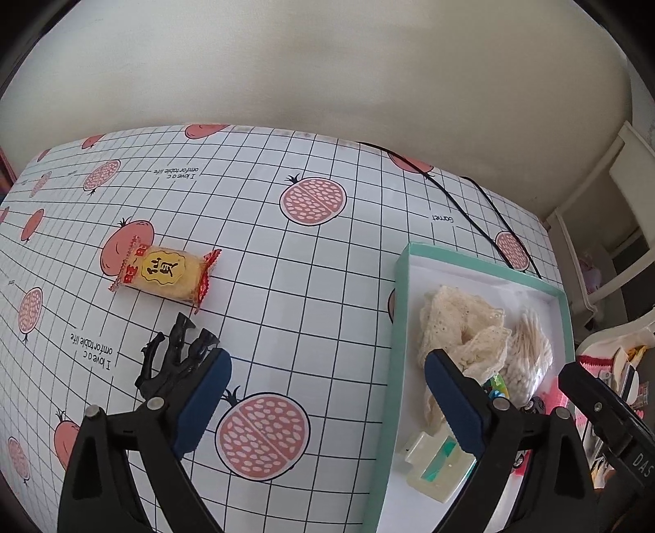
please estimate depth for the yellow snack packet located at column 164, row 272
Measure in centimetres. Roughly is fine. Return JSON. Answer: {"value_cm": 16}
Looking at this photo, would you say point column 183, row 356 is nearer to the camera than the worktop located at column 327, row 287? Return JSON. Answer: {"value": true}
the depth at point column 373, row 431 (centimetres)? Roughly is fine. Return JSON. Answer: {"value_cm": 16}
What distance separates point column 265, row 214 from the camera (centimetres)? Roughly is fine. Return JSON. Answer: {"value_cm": 23}
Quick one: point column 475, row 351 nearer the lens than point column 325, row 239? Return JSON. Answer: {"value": true}
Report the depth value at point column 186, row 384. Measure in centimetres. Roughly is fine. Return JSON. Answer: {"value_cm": 8}
